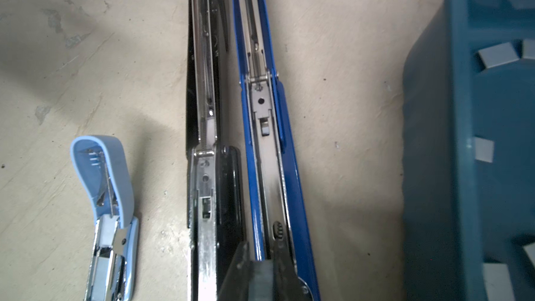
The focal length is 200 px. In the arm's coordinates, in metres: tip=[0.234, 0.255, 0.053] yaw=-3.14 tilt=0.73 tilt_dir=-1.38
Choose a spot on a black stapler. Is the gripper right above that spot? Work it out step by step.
Black stapler: at (204, 182)
Going straight down, the gripper lands at: (258, 256)
Gap right in the picture ≈ -0.035 m
Gap up in the picture ≈ 0.033 m
Picture right, in the arm's axes = (cos(yaw), sin(yaw)) = (cos(-3.14), sin(-3.14)) = (-1.000, -0.002)
Picture up, in the arm's axes = (-sin(yaw), cos(yaw)) = (0.002, -1.000)
Move = gap right × picture right + gap up × picture up = -0.035 × (-1.000, -0.002) + 0.033 × (0.002, -1.000) = (0.035, -0.033) m
Target = tip + move = (0.234, 0.255) + (0.035, -0.033) = (0.269, 0.222) m
Length of the move = √(0.035² + (-0.033)²) = 0.048 m
Lined up (within 0.02 m)? 0.048 ≥ 0.02, so no
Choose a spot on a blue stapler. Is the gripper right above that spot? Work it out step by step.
Blue stapler: at (282, 113)
Going straight down, the gripper lands at: (258, 256)
Gap right in the picture ≈ 0.012 m
Gap up in the picture ≈ 0.075 m
Picture right, in the arm's axes = (cos(yaw), sin(yaw)) = (cos(-3.14), sin(-3.14)) = (-1.000, -0.002)
Picture up, in the arm's axes = (-sin(yaw), cos(yaw)) = (0.002, -1.000)
Move = gap right × picture right + gap up × picture up = 0.012 × (-1.000, -0.002) + 0.075 × (0.002, -1.000) = (-0.012, -0.075) m
Target = tip + move = (0.234, 0.255) + (-0.012, -0.075) = (0.222, 0.180) m
Length of the move = √((-0.012)² + (-0.075)²) = 0.076 m
Lined up (within 0.02 m)? 0.076 ≥ 0.02, so no
